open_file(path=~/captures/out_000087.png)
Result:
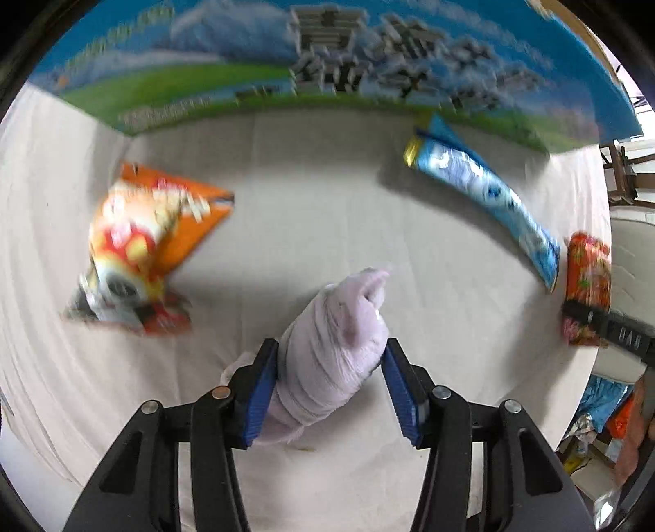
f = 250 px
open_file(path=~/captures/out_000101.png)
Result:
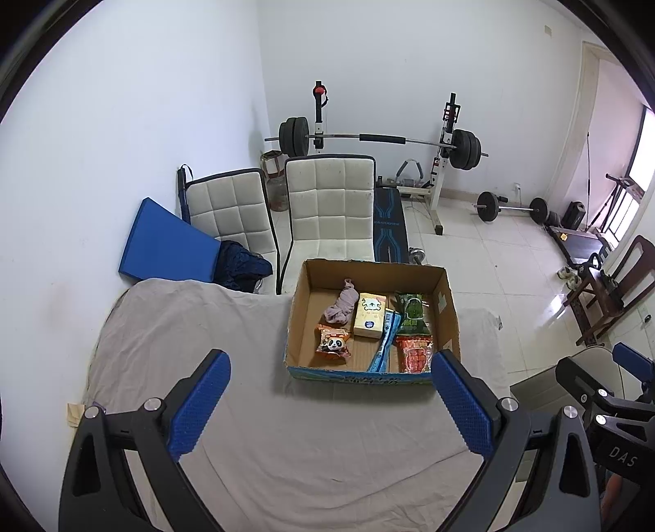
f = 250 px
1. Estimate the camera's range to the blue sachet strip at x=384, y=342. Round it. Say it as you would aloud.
fifty-two centimetres
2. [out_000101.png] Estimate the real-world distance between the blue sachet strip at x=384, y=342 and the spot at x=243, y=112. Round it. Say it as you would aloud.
one hundred sixty-five centimetres
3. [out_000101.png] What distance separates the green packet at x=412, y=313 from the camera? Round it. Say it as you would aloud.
fifty-four centimetres
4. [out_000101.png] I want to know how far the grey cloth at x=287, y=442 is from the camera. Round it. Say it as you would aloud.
forty-one centimetres
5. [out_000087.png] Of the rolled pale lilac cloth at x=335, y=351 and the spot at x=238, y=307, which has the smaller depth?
the rolled pale lilac cloth at x=335, y=351
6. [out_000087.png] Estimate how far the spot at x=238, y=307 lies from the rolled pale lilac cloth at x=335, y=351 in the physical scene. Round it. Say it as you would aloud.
six centimetres
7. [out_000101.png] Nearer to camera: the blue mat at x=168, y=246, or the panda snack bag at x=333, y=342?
the panda snack bag
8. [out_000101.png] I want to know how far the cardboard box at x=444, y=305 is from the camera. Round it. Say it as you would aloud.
fifty-two centimetres
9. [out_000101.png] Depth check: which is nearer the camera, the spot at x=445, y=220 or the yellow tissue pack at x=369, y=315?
the yellow tissue pack at x=369, y=315
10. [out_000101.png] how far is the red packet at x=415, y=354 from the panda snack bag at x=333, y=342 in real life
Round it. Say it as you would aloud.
eighteen centimetres
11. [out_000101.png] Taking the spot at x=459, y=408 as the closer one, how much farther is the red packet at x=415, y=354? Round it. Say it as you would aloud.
forty-one centimetres
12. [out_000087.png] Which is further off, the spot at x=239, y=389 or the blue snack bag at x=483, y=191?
the blue snack bag at x=483, y=191
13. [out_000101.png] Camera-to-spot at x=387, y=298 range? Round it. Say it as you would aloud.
sixty-two centimetres
